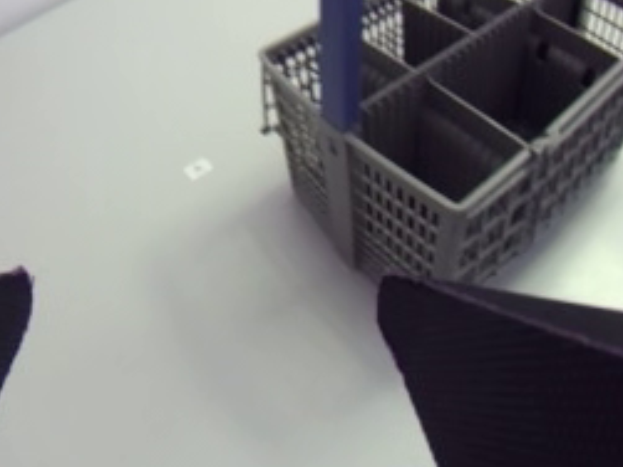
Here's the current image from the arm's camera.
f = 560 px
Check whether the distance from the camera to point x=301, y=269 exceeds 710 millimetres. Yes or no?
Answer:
no
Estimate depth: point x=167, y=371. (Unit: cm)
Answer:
Estimated at 31.6 centimetres.
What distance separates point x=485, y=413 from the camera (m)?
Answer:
0.080 metres, roughly.
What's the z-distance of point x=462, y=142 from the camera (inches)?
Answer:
Around 11.3 inches.
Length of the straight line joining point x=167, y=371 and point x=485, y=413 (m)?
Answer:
It's about 0.266 metres.
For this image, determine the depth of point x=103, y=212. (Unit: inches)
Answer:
I'd say 15.6 inches.
